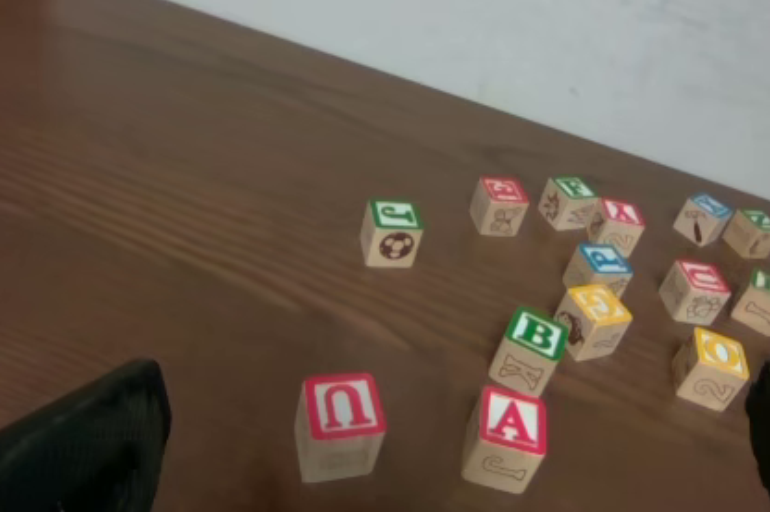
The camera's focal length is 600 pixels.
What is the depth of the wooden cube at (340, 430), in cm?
24.6
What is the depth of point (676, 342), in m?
0.387
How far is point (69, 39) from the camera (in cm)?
51.2
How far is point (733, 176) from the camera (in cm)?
61.8
